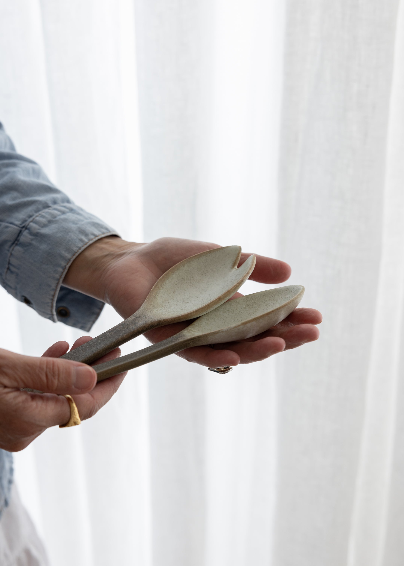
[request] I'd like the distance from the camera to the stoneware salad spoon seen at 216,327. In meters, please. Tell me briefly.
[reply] Roughly 0.442 meters.
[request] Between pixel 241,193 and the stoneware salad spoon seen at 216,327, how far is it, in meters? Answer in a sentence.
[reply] That's roughly 0.248 meters.
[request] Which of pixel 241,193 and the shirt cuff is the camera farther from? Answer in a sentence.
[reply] Pixel 241,193 is farther.
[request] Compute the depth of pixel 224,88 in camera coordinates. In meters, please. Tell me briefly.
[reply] 0.623 meters, roughly.
